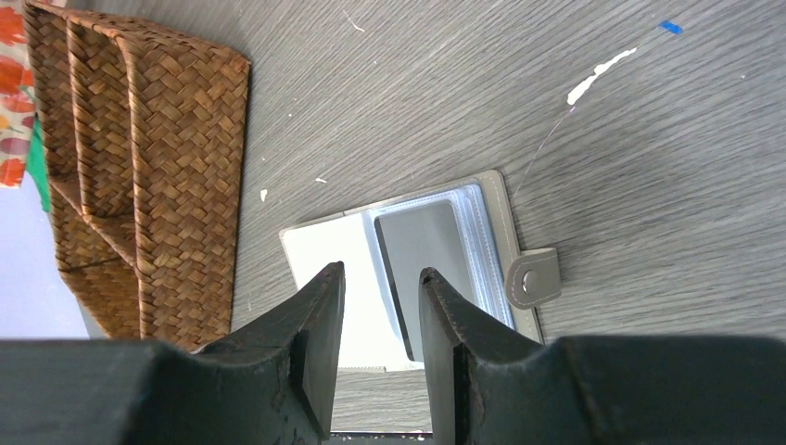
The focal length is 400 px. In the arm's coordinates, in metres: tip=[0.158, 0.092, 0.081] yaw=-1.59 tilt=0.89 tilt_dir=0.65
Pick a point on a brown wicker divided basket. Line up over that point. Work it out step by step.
Brown wicker divided basket: at (143, 87)
Spot straight below the gripper: (461, 241)
Offset right in the image: about -0.174 m
Offset up in the image: about 0.080 m
Image right, in the arm's axes = (cos(yaw), sin(yaw)) = (cos(-1.59), sin(-1.59)) = (-0.019, -1.000)
Image up, in the arm's axes = (-sin(yaw), cos(yaw)) = (1.000, -0.019)
Move = offset right * image right + offset up * image up = -0.174 * (-0.019, -1.000) + 0.080 * (1.000, -0.019) = (0.083, 0.172) m
New position = tip + move = (0.158, 0.092) + (0.083, 0.172) = (0.241, 0.264) m
Length of the move = sqrt(0.083^2 + 0.172^2) = 0.191 m
Lined up to begin with (within 0.02 m)? 0.191 >= 0.02, so no
